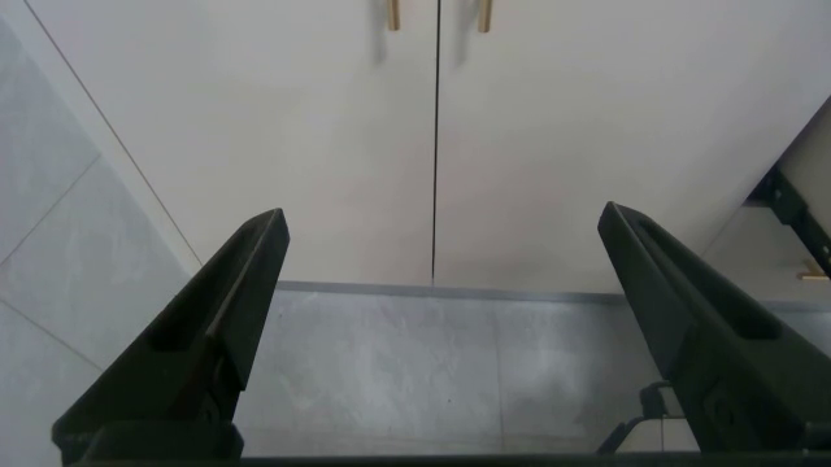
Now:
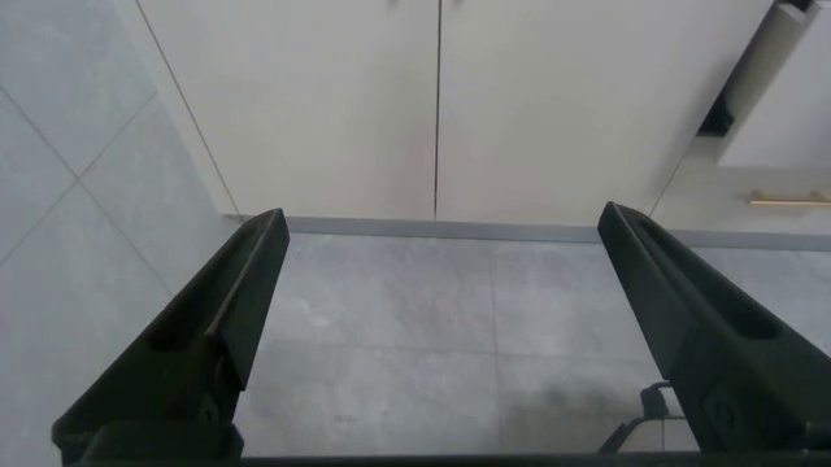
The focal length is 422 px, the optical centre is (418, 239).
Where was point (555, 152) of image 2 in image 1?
[574, 221]
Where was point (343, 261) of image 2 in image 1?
[330, 325]
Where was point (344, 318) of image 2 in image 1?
[330, 398]
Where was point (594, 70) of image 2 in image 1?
[626, 137]
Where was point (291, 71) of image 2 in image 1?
[259, 136]
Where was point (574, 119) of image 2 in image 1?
[599, 188]
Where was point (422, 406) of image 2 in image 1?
out of view
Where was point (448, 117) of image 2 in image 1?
[449, 185]
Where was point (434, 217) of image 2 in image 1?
[431, 282]
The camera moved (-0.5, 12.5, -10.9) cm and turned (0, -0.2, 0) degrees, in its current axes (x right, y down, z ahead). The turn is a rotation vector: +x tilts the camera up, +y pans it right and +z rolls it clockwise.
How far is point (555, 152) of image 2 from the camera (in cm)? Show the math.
In image 1: (574, 221)
Lens distortion: small
With the camera's turn undone = (574, 221) rotated by (0, 0.2, 0) degrees = (576, 221)
Shift in y = 221 - 152 = 69 px
Pixels from centre = 221 - 239 = -18 px
Depth = (focal length * move down - pixels from centre * move ahead) / shift = (422 * 12.5 - (-18) * (-10.9)) / 69 = (5275 - 196.2) / 69 = 5078.8 / 69 = 73.6 cm
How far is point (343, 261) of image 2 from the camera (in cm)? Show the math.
In image 1: (330, 325)
Lens distortion: small
With the camera's turn undone = (330, 325) rotated by (0, 0.2, 0) degrees = (332, 325)
Shift in y = 325 - 261 = 64 px
Pixels from centre = 325 - 239 = 86 px
Depth = (focal length * move down - pixels from centre * move ahead) / shift = (422 * 12.5 - 86 * (-10.9)) / 64 = (5275 - (-937.4)) / 64 = 6212.4 / 64 = 97.1 cm
